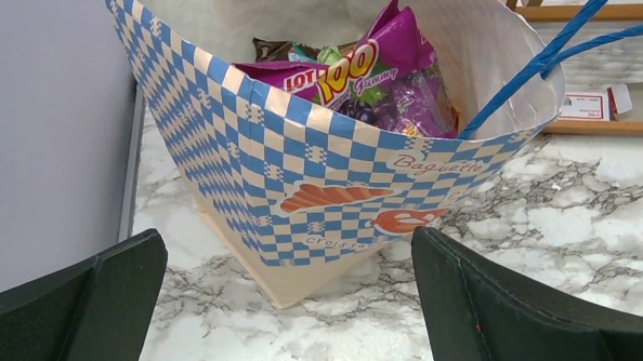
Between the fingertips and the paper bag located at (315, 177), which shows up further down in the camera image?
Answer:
the fingertips
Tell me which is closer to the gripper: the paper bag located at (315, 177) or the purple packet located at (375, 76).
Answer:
paper bag
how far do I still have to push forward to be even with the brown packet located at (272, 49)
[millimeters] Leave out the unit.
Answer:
325
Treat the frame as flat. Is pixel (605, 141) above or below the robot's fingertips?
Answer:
above
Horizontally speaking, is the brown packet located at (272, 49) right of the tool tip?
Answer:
no
